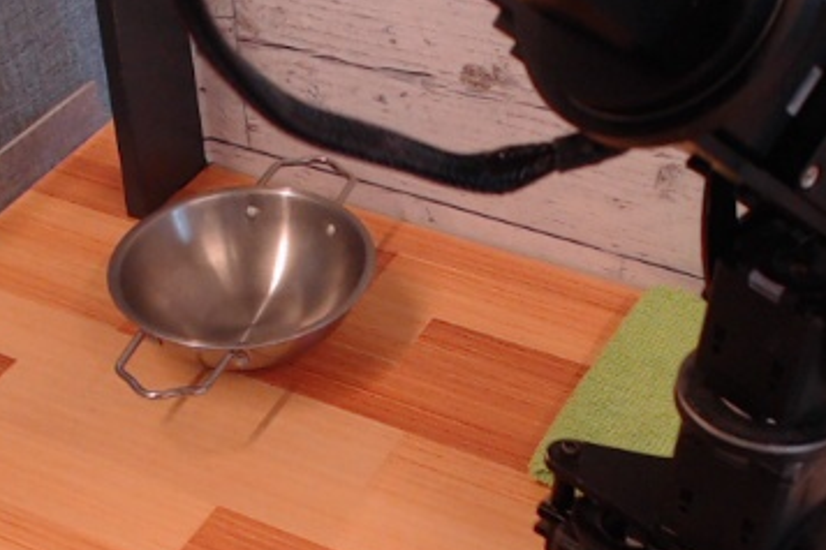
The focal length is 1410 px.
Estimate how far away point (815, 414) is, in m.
0.304
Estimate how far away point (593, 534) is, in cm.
36.3
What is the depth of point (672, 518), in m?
0.339
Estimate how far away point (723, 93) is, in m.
0.202
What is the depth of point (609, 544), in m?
0.366
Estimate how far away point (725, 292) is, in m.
0.297
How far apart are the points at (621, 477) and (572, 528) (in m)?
0.019
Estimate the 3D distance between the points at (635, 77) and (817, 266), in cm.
10.3
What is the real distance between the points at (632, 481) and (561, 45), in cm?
16.3
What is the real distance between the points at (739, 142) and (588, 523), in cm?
14.9
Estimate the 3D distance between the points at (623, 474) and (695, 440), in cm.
4.1
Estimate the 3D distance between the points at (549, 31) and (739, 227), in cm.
10.5
